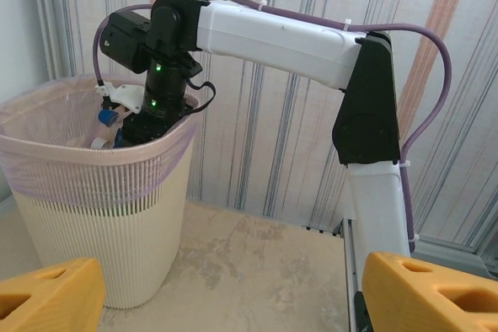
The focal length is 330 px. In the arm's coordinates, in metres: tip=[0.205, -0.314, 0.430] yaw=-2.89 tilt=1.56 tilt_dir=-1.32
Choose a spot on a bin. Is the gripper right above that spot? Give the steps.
Bin: pixel (96, 227)
Spot straight below the gripper: below the picture
Offset right in the picture ≈ -0.154 m
Offset up in the picture ≈ 0.263 m
Picture right, in the arm's axes = (cos(yaw), sin(yaw)) = (cos(-2.89), sin(-2.89)) = (-0.969, -0.249)
Picture up, in the arm's axes = (-sin(yaw), cos(yaw)) = (0.249, -0.969)
Move = offset right × picture right + offset up × picture up = -0.154 × (-0.969, -0.249) + 0.263 × (0.249, -0.969) = (0.215, -0.217) m
New position = tip + move = (0.205, -0.314) + (0.215, -0.217) = (0.420, -0.531) m
Distance to move = √(0.215² + (-0.217)²) = 0.305 m
Lined up (within 0.02 m)? 0.305 ≥ 0.02, so no
